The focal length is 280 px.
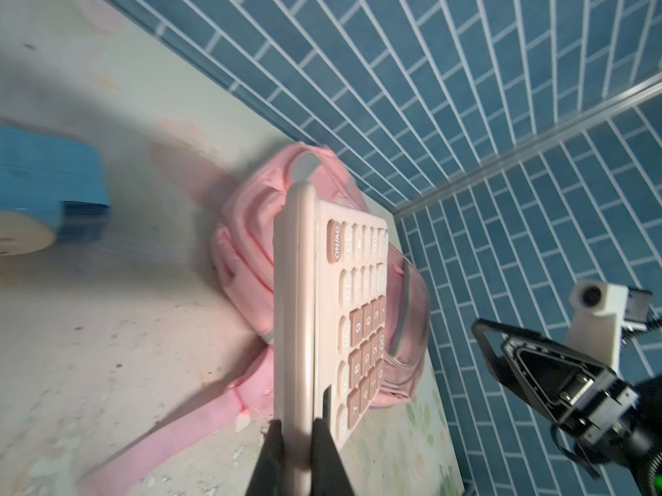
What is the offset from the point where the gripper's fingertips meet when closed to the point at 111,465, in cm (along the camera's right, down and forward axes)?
(-15.0, 9.3, 8.5)

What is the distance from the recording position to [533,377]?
0.902 ft

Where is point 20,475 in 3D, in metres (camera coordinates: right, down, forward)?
(-0.191, 0.131, 0.140)

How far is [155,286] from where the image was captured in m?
0.247

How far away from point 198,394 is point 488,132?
2.582 ft

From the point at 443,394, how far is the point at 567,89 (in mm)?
721

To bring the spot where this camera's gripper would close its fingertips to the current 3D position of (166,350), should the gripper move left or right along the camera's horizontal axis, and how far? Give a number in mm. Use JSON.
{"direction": "left", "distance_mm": 141}

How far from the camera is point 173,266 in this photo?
0.268 metres

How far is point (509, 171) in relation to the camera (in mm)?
824

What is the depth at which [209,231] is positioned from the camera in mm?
319

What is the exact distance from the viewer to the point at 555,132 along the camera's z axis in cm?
76.2

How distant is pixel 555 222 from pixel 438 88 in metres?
0.441

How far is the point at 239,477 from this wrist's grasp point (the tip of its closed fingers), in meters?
0.238

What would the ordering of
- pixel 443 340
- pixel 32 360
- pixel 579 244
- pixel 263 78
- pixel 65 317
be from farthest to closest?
pixel 443 340, pixel 579 244, pixel 263 78, pixel 65 317, pixel 32 360

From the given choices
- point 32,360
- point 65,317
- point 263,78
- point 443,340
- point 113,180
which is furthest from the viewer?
point 443,340

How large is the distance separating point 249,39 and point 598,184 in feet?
2.607

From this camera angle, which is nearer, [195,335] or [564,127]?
[195,335]

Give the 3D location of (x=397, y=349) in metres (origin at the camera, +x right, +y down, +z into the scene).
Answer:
(0.090, 0.136, 0.399)

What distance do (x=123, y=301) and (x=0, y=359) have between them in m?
0.080

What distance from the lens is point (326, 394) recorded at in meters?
0.097

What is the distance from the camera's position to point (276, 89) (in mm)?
485

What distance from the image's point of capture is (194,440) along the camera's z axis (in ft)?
0.753

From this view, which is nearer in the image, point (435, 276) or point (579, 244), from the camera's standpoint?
point (579, 244)

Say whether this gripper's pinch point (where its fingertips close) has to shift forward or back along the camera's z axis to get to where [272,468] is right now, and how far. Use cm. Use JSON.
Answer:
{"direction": "back", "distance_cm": 2.5}

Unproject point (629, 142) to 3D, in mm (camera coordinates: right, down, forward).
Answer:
(636, -211, 704)

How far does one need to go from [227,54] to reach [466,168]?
685 millimetres

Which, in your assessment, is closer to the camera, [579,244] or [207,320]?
[207,320]
